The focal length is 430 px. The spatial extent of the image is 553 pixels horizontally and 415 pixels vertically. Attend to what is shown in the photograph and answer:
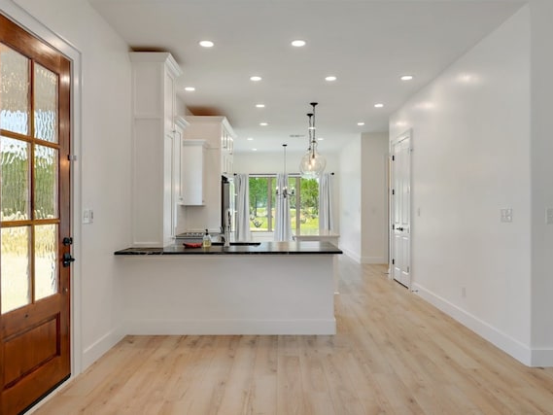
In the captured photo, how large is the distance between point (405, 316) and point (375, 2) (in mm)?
3312

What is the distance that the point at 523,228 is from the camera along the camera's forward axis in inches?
134

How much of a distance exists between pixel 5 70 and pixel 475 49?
13.2 feet

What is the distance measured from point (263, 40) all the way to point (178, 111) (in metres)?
2.39

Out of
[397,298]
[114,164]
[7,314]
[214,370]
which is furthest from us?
[397,298]

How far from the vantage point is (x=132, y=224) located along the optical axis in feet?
13.9

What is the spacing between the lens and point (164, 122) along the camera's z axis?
13.9 feet

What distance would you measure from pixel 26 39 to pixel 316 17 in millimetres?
2187

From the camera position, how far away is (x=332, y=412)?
2572 millimetres

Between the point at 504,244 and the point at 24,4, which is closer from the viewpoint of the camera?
the point at 24,4

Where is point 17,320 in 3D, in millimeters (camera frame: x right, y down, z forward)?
(-1495, 652, 2487)

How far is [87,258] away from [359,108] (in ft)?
16.3

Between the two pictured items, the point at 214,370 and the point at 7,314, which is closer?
the point at 7,314

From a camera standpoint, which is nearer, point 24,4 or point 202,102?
point 24,4

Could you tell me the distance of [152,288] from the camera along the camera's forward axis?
415 cm

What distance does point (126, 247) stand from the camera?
4.16 meters

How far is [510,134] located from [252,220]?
8986 mm

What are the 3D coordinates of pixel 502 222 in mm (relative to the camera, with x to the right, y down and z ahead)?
(1985, 128, 3734)

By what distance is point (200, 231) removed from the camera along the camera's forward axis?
657 cm

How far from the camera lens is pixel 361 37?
403cm

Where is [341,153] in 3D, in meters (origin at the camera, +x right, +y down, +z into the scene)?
(1.79, -1.50, 11.74)

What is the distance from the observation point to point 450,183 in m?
4.87

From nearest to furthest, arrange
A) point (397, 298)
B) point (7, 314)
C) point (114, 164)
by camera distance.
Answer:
point (7, 314) → point (114, 164) → point (397, 298)
